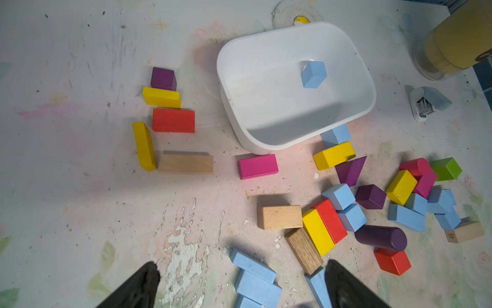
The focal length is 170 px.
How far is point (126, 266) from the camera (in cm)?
21.8
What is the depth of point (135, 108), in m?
0.262
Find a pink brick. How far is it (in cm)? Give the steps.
Location: (260, 166)
Edge pixels: (238, 170), (276, 163)
Size in pixels = √((276 − 238)² + (170 − 163)²) = 39 px
True size ≈ 6.2 cm
Distance from the camera = focal length × true size ÷ size in pixels = 170 × 6.2 ÷ 39 = 27.0 cm
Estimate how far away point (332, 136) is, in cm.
29.2
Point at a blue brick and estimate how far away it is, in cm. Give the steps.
Location: (245, 262)
Edge pixels: (230, 254), (274, 278)
Size in pixels = √((274 − 230)² + (278 − 254)²) = 50 px
True size ≈ 6.9 cm
Distance from the camera = focal length × true size ÷ size in pixels = 170 × 6.9 ÷ 50 = 23.5 cm
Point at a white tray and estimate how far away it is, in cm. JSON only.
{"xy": [277, 113], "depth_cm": 30.6}
